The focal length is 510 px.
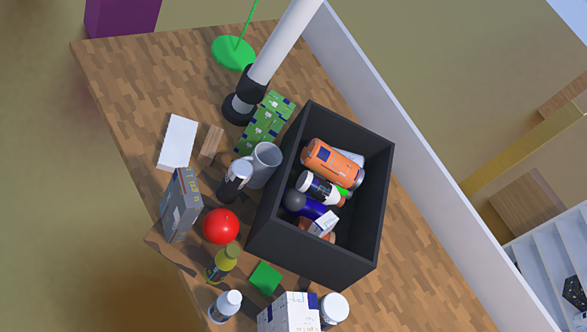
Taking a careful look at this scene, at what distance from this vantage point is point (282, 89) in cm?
151.7

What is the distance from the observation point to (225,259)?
3.353 feet

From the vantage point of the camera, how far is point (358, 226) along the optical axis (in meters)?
1.280

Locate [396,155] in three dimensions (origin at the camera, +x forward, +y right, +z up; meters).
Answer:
(1.518, 0.309, 0.032)

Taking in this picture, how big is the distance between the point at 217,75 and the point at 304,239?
23.63 inches

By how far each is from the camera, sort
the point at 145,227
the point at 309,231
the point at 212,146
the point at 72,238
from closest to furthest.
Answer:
the point at 309,231, the point at 212,146, the point at 72,238, the point at 145,227

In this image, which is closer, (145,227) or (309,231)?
(309,231)

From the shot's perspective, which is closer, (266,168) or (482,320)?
(266,168)

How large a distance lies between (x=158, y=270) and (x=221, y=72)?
880 millimetres

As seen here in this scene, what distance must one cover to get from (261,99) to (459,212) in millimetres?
625

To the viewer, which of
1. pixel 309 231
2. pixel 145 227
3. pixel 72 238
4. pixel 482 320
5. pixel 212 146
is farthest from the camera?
pixel 145 227

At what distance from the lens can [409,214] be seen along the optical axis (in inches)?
57.65

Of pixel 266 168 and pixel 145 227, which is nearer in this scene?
pixel 266 168

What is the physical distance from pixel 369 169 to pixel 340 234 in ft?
0.676

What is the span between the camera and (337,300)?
1.086 m

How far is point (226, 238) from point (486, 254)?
0.714 meters

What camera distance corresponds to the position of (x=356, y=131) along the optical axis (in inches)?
52.15

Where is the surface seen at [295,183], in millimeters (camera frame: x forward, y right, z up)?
(1346, 5, -47)

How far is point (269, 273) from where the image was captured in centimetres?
116.8

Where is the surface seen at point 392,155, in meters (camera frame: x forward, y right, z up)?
(1.308, 0.255, 0.026)

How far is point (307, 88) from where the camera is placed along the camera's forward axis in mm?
1567

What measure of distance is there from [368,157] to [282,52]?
396 mm

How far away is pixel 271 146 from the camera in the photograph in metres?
1.247
